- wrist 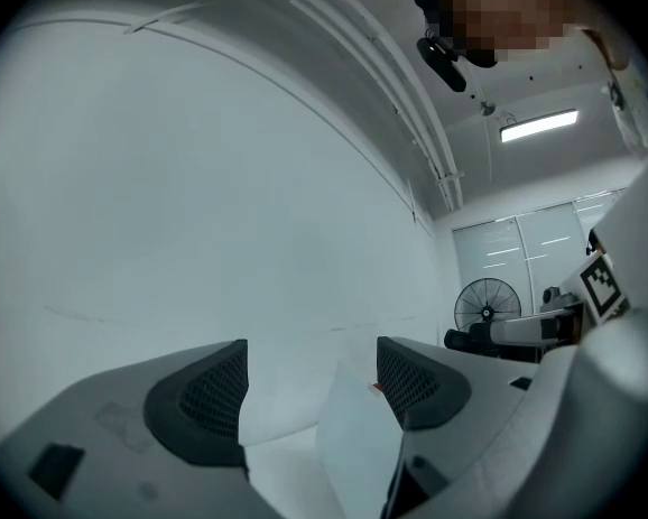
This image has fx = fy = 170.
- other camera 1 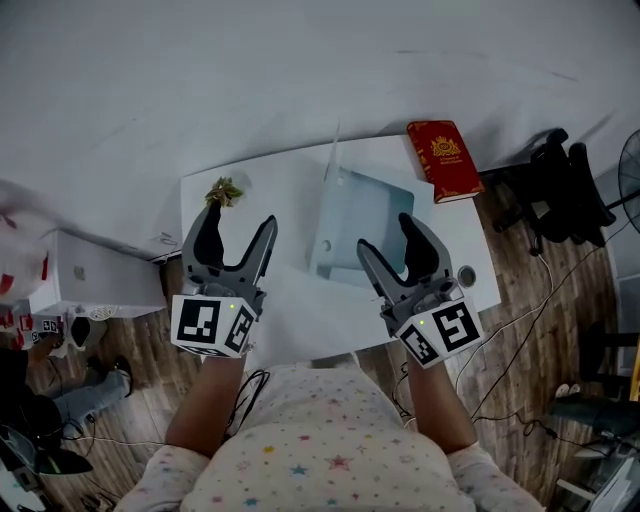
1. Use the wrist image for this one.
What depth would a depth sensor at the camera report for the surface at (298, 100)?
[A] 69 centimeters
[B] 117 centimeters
A
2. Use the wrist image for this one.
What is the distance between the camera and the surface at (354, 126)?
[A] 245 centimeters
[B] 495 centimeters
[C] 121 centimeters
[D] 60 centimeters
C
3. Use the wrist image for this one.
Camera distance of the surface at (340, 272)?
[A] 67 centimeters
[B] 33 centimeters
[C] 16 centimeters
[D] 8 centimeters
A
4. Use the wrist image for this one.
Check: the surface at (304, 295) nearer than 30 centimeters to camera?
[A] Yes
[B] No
B
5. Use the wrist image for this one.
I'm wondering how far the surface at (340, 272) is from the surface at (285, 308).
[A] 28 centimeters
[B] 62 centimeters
A
